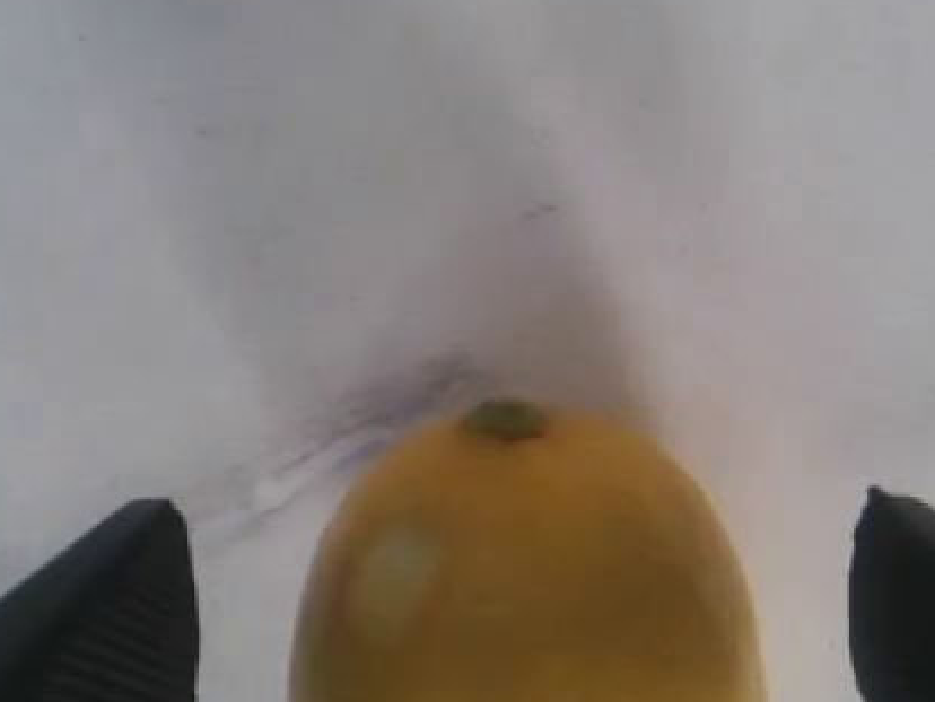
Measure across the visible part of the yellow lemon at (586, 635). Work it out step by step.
True span ≈ 5.1 cm
Opposite edges: (296, 635), (757, 635)
Span in the image = 757 - 296 = 461 px
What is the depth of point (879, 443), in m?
0.144
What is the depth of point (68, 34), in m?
0.171
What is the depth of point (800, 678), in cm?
15.4
